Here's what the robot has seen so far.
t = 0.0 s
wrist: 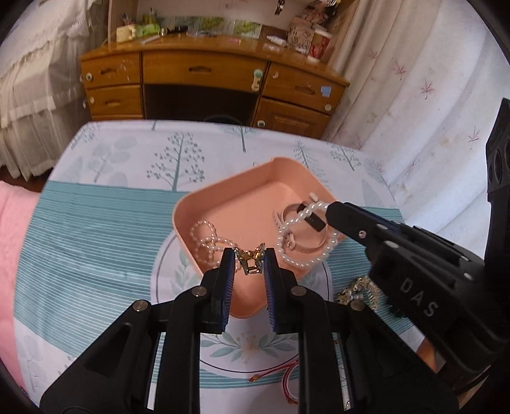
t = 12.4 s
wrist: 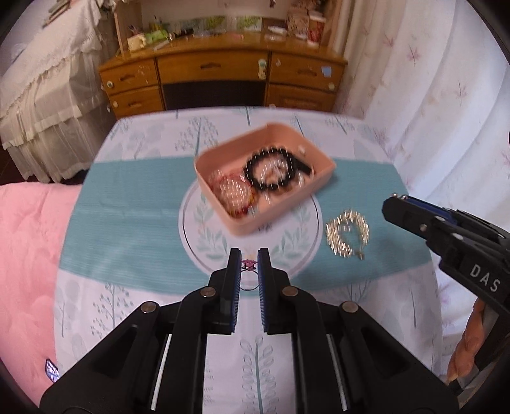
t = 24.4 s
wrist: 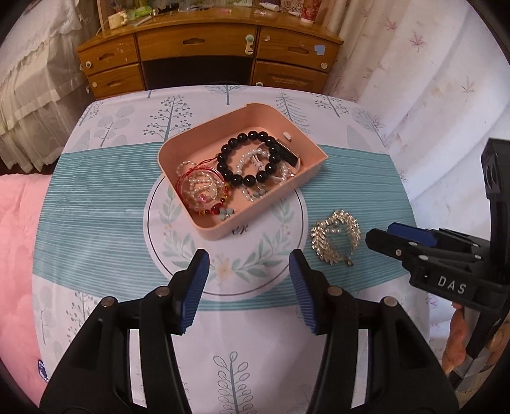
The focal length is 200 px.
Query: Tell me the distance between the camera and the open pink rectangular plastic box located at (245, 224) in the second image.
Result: roughly 22.7 centimetres
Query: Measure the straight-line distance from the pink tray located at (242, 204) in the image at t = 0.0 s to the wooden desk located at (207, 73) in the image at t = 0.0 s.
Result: roughly 62.7 centimetres
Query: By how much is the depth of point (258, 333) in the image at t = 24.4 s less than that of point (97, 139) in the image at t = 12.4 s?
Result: 68.0 centimetres
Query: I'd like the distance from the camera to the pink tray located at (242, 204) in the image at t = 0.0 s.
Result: roughly 25.0 centimetres
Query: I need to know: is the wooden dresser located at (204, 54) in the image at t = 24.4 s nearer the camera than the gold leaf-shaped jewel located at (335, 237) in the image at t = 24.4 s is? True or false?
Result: false
